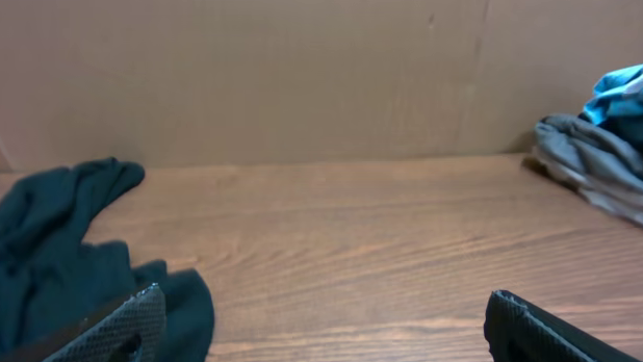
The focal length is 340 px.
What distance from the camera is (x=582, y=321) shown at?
13.10 inches

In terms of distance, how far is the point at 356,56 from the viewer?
562 mm

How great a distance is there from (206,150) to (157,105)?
0.352 feet

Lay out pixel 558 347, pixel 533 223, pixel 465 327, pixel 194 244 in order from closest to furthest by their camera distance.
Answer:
pixel 558 347 → pixel 465 327 → pixel 194 244 → pixel 533 223

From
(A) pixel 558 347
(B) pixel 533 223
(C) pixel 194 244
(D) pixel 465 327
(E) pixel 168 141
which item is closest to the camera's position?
(A) pixel 558 347

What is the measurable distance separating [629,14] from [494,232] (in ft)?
1.679

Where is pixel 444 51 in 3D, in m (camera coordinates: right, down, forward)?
(0.214, -0.225, 0.581)

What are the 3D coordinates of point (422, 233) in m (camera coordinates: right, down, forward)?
(0.138, 0.071, 0.456)

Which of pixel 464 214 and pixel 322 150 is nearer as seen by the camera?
pixel 464 214

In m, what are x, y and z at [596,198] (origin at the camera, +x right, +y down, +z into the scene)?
(0.435, 0.027, 0.521)

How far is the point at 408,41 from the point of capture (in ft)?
1.845

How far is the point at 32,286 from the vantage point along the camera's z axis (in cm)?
32.3

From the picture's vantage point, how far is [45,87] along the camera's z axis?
20.61 inches

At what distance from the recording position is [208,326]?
312 mm

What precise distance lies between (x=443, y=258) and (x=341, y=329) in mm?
167

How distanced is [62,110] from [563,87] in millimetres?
903

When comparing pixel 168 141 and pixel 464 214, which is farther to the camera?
pixel 168 141

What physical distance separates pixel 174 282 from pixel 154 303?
0.270 metres

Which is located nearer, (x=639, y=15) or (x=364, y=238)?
(x=364, y=238)

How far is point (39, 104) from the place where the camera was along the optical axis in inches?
21.07

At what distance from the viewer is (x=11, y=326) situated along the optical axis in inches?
10.88

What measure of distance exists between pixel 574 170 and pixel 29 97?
0.880 meters

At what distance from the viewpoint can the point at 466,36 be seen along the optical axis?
22.64 inches
